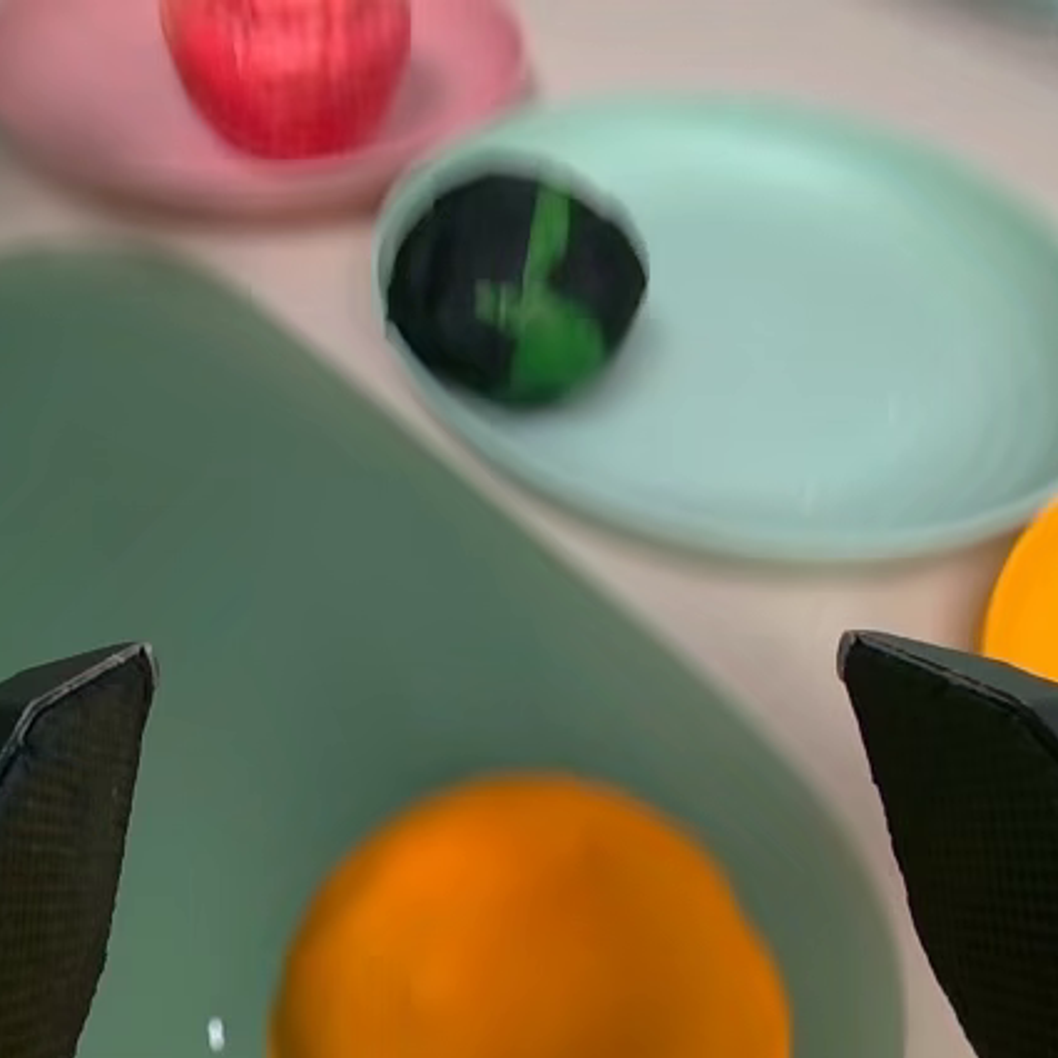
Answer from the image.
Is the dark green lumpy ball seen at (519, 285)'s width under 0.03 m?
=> No
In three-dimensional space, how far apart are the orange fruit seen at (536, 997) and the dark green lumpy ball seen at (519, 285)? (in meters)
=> Just about 0.159 m.
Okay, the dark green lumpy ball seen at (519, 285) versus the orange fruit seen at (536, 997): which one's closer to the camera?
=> Looks like the orange fruit.
